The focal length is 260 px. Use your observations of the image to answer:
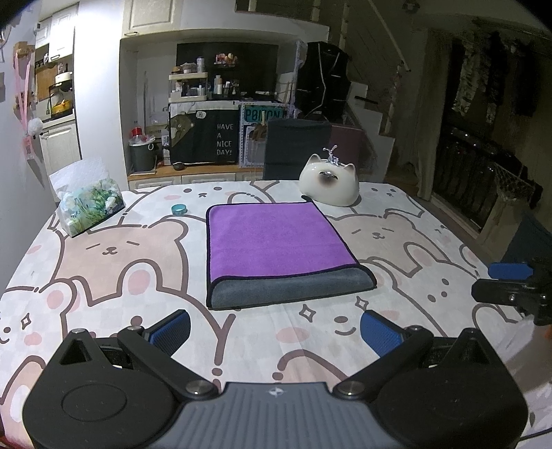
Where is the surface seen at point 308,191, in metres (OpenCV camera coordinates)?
(0.094, -0.174, 0.718)

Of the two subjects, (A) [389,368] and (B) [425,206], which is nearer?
(A) [389,368]

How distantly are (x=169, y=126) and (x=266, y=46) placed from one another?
3.888ft

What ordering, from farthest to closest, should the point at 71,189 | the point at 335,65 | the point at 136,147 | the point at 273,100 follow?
1. the point at 273,100
2. the point at 136,147
3. the point at 335,65
4. the point at 71,189

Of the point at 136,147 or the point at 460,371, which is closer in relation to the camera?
the point at 460,371

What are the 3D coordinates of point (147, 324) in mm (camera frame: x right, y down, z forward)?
(-193, 109, 347)

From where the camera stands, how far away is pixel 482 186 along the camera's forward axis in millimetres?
2092

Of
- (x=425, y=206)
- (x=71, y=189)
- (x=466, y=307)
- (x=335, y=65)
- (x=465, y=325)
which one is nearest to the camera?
(x=465, y=325)

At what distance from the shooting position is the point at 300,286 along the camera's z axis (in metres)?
0.43

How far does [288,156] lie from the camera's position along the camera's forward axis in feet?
4.50

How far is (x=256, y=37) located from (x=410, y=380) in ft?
8.24

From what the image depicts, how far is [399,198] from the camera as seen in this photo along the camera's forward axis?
0.82m

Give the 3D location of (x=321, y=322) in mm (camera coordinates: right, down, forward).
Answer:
(72, 109, 390)

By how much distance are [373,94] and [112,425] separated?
267.6 cm

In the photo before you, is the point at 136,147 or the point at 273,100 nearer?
the point at 136,147

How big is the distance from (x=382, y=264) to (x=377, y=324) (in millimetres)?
438

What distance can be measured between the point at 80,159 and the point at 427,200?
12.485 ft

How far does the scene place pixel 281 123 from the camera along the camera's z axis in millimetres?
1239

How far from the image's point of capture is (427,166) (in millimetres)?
2635

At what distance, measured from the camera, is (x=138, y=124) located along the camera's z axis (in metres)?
2.01

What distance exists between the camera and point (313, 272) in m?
0.46

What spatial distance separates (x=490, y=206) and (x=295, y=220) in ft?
8.84

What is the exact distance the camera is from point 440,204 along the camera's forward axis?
8.682ft
